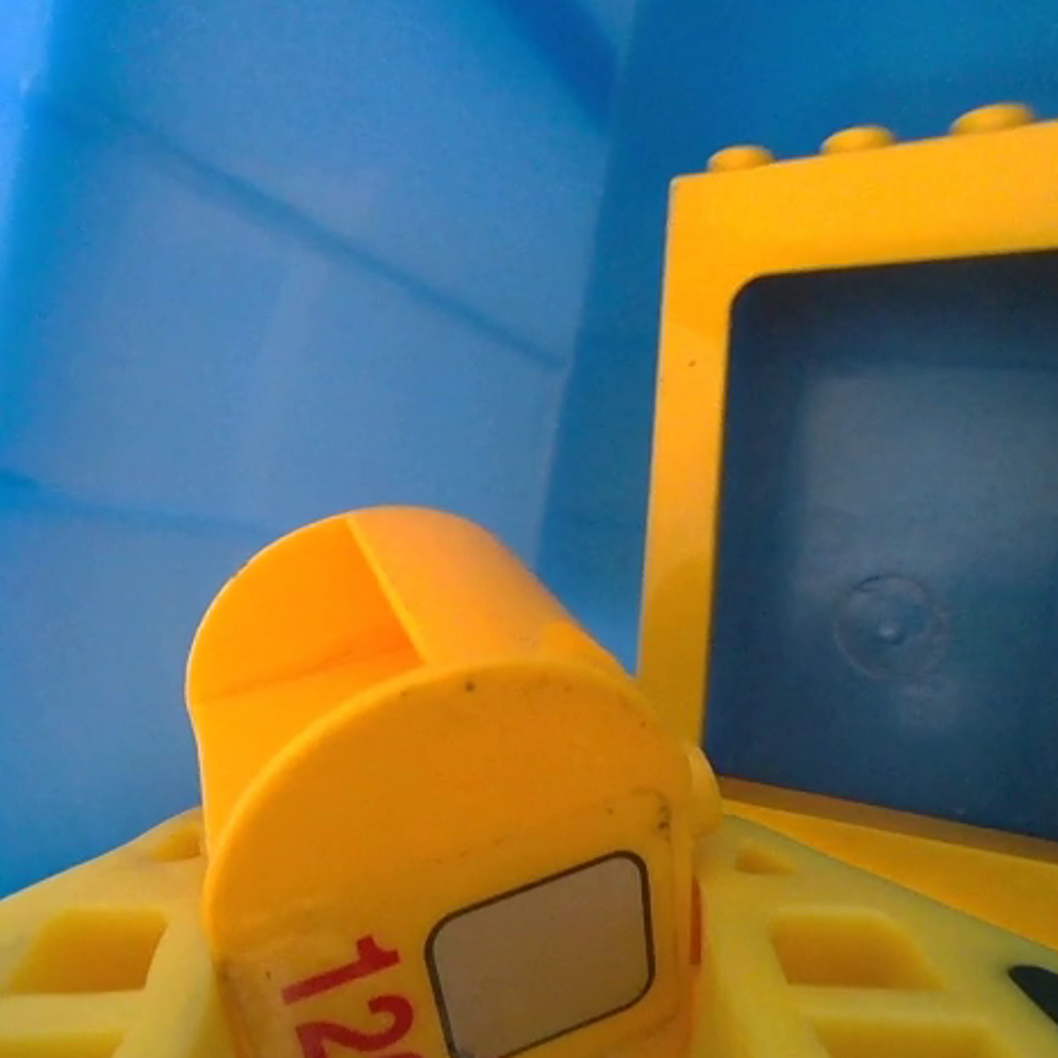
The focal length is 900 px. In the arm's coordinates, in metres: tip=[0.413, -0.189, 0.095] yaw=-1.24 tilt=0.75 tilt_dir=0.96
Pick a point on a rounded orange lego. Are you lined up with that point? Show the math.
Rounded orange lego: at (428, 765)
Spot straight below the gripper: (660, 795)
Error right in the picture ≈ 0.013 m, after correcting for the viewing angle (in raw pixels, the point is left of the landing spot)
Error up in the picture ≈ 0.014 m
Picture right, in the arm's axes = (cos(yaw), sin(yaw)) = (cos(-1.24), sin(-1.24)) = (0.325, -0.946)
Picture up, in the arm's axes = (-sin(yaw), cos(yaw)) = (0.946, 0.325)
Move = error right × picture right + error up × picture up = 0.013 × (0.325, -0.946) + 0.014 × (0.946, 0.325) = (0.017, -0.008) m
Target = tip + move = (0.413, -0.189) + (0.017, -0.008) = (0.430, -0.197) m
Length of the move = √(0.017² + (-0.008)²) = 0.019 m
Lined up (within 0.02 m)? 0.019 < 0.02, so yes
